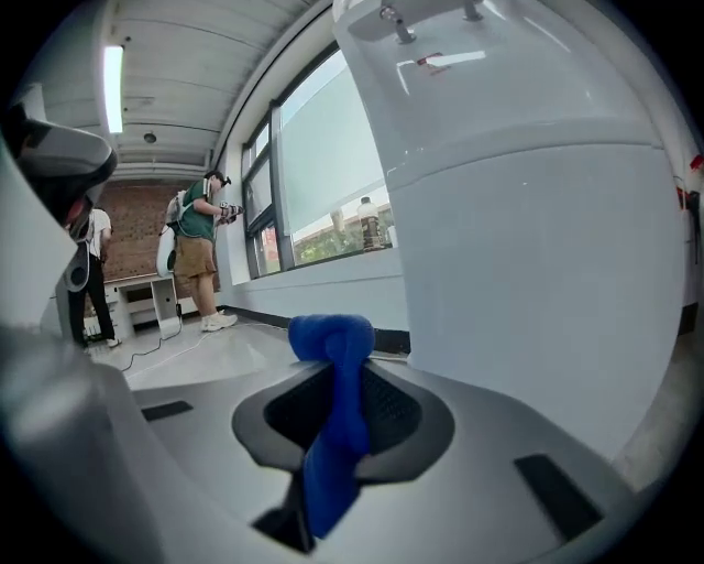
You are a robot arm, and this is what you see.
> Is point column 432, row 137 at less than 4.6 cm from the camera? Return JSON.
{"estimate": false}
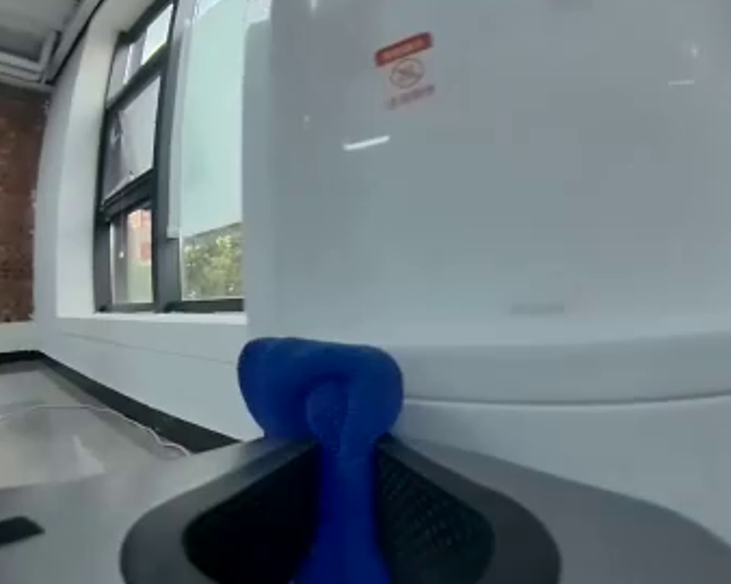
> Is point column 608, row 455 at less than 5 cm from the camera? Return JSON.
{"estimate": false}
